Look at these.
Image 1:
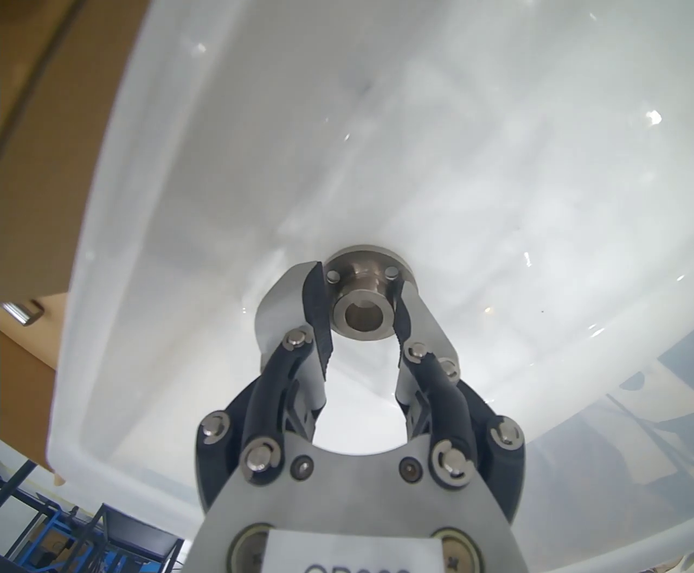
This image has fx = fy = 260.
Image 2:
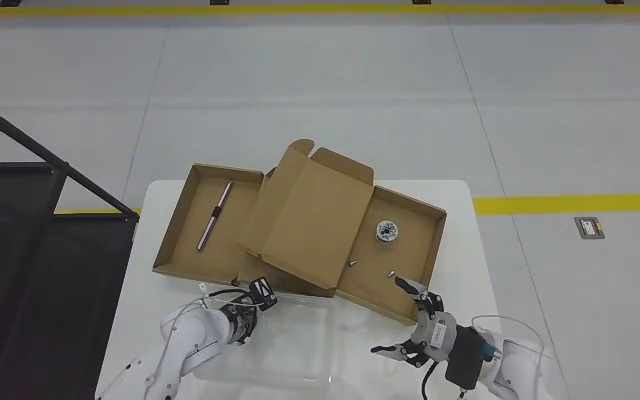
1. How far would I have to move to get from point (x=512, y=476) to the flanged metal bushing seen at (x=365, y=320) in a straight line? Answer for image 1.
3.4 in
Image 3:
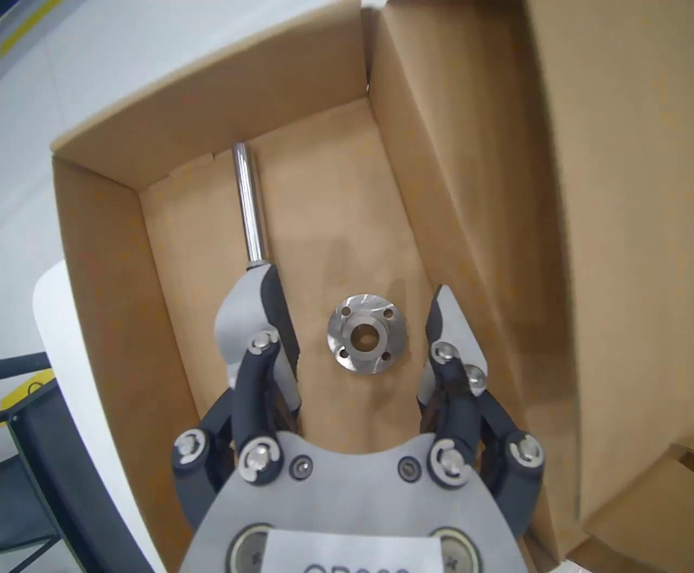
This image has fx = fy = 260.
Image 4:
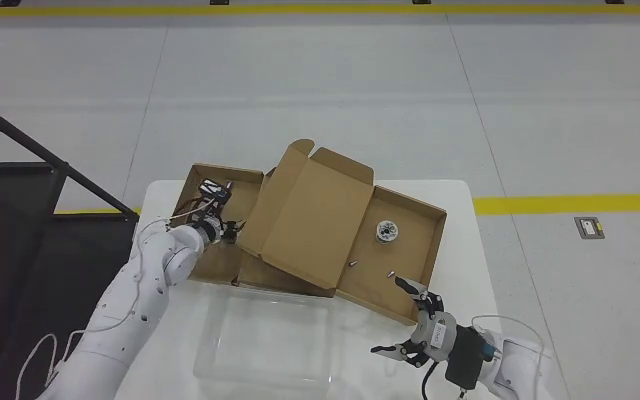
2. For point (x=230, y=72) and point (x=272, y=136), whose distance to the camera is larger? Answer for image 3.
Point (x=272, y=136).
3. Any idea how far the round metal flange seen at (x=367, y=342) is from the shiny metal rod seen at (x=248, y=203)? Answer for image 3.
My estimate is 5.1 in.
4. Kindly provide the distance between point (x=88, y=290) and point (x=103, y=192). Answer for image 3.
Roughly 2.7 in in a straight line.
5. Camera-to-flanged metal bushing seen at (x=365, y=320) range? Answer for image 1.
5.4 in from the camera.
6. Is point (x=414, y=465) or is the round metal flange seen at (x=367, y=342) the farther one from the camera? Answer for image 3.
The round metal flange seen at (x=367, y=342) is deeper.
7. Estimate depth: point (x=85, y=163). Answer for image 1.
About 4.8 in from the camera.
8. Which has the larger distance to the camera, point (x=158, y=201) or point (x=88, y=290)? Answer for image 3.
That would be point (x=158, y=201).
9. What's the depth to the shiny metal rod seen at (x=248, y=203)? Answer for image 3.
About 7.1 in.
